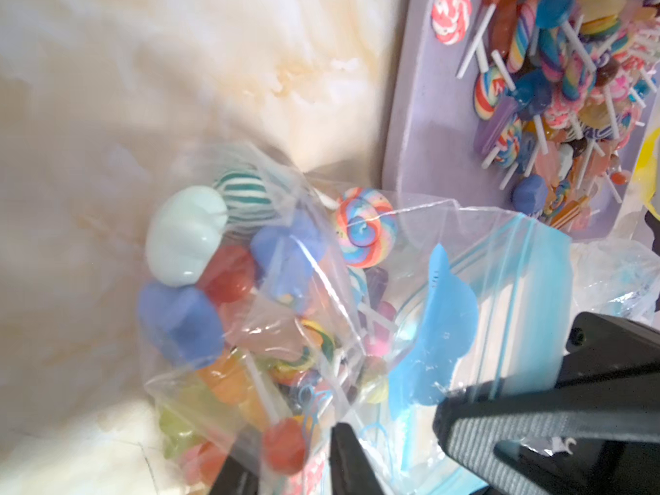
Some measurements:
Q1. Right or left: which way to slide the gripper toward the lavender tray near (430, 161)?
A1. right

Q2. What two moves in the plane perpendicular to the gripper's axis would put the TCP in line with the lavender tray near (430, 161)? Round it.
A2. right 7 cm, then up 6 cm

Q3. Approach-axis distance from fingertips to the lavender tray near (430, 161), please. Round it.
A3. roughly 9 cm

